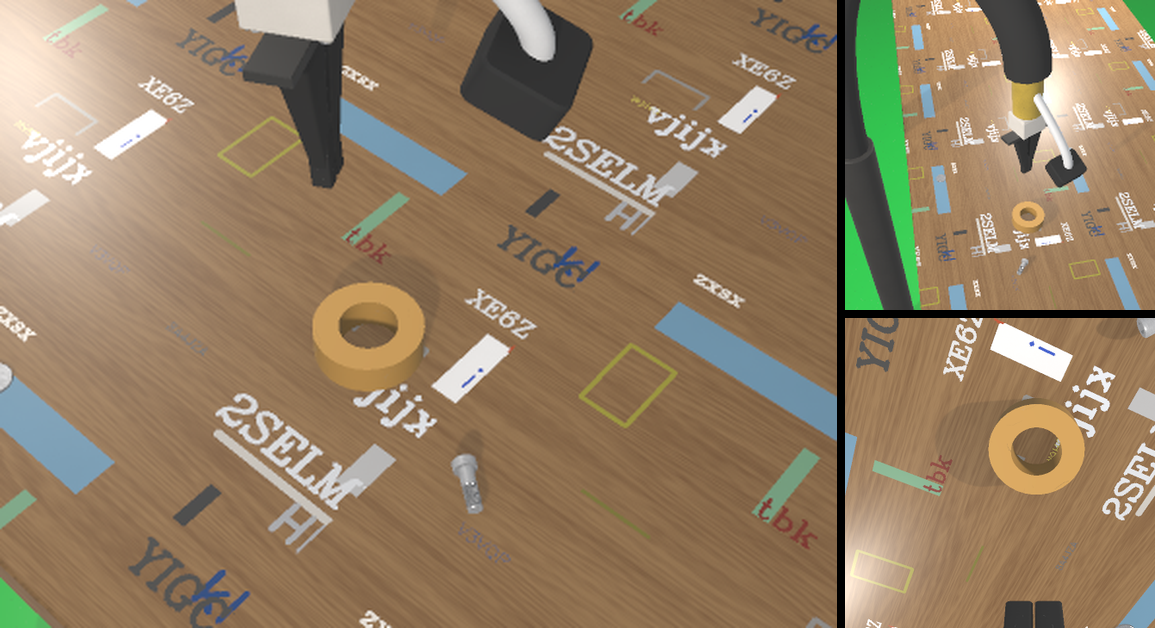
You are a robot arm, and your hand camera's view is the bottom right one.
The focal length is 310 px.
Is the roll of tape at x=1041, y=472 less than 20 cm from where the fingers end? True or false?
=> True
